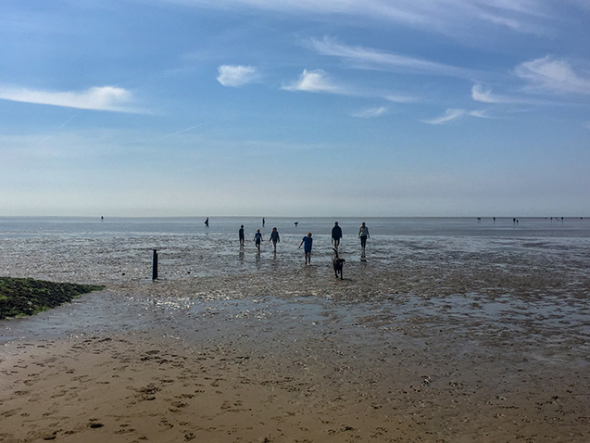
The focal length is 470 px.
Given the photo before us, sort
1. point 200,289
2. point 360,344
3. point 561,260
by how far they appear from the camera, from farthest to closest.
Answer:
point 561,260, point 200,289, point 360,344

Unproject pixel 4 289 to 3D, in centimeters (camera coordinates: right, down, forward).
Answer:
(-999, 234, 1560)

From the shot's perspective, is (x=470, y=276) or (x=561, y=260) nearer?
(x=470, y=276)

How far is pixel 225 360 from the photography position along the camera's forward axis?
972cm

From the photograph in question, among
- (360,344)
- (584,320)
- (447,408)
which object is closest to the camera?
(447,408)

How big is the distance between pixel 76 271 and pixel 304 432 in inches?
913

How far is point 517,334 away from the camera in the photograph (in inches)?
477

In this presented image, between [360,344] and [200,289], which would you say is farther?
[200,289]

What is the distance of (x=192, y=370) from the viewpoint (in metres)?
9.08

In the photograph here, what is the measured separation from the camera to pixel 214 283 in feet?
69.8

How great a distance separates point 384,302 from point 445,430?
9943 mm

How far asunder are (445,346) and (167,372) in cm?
630

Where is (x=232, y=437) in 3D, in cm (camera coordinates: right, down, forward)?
(-85, 294, 628)

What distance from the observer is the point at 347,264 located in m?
29.2

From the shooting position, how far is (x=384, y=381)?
8574 millimetres

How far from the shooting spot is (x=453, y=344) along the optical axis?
11140 millimetres

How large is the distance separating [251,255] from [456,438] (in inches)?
1172

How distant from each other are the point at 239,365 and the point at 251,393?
1571 mm

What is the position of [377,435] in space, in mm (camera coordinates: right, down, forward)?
(1130, 2945, 6456)

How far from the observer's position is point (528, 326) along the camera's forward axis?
13.0 metres

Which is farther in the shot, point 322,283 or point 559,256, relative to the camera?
point 559,256

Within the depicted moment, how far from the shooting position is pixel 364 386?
8301mm

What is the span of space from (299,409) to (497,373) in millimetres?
4241
